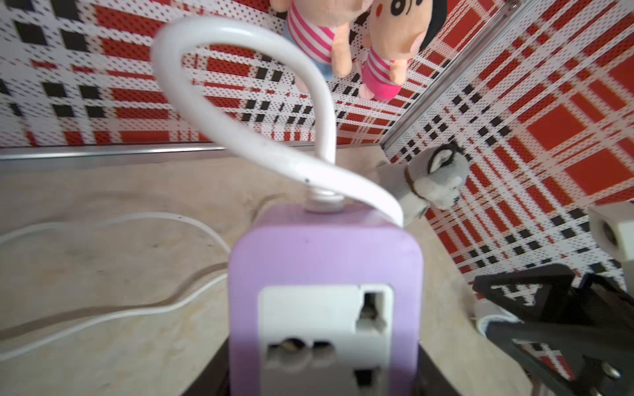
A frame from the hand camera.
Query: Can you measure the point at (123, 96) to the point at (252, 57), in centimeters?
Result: That's roughly 19.4 cm.
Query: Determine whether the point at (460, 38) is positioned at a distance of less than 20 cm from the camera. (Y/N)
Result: N
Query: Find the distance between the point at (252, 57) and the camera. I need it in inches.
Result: The point at (252, 57) sits about 14.1 in away.
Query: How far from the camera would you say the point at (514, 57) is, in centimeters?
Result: It's roughly 52.9 cm from the lens.
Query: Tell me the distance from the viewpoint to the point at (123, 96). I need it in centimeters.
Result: Its depth is about 32.0 cm.
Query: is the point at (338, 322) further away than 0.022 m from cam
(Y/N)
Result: Y
